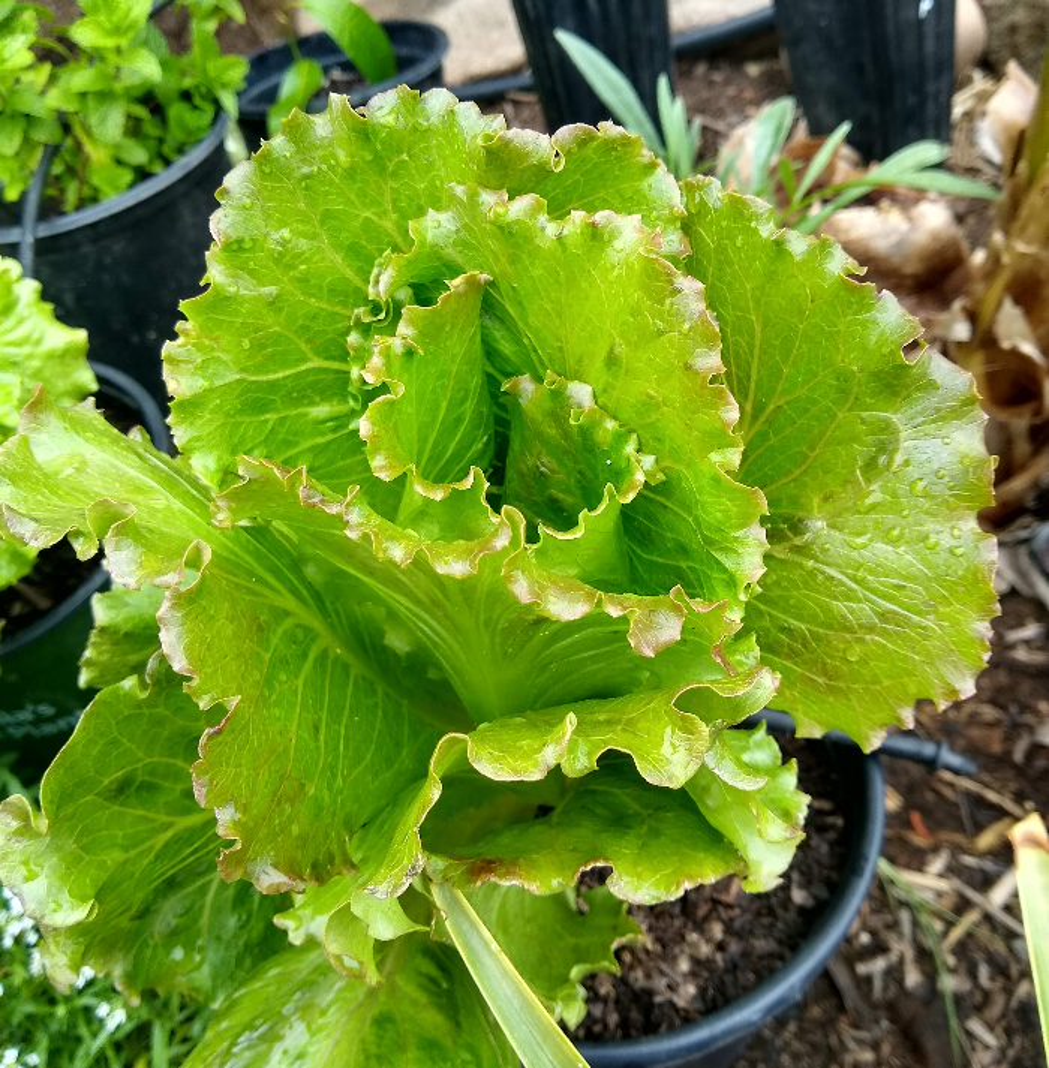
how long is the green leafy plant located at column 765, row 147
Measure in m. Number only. 0.247
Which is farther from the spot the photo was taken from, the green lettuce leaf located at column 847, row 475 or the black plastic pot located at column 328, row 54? black plastic pot
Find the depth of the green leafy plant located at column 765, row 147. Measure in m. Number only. 0.761
